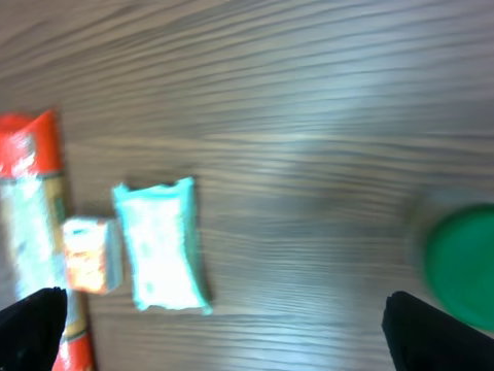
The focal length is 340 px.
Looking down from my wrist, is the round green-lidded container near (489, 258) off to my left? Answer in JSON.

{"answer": false}

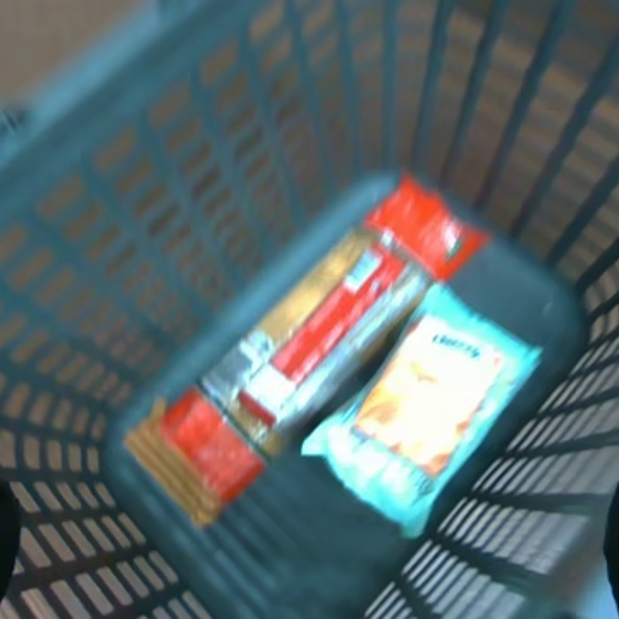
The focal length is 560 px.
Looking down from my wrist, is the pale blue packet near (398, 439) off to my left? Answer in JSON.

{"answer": false}

